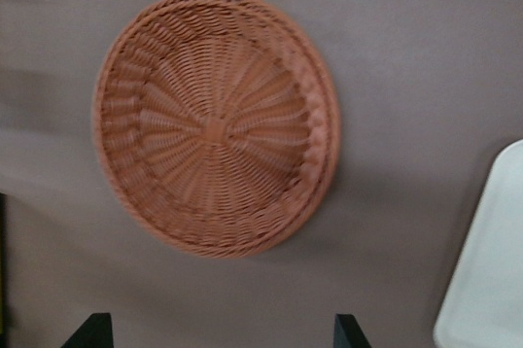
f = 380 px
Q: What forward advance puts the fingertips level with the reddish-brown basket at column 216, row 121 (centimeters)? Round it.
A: roughly 31 cm
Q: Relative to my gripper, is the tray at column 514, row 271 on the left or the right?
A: right
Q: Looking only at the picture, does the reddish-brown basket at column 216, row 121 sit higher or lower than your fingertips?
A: higher
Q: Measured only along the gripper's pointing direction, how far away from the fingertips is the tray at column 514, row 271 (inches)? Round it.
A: roughly 9 in
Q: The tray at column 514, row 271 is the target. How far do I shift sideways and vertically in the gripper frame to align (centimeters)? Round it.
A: right: 30 cm, down: 7 cm
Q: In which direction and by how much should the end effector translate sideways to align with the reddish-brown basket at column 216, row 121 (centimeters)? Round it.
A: left: 3 cm
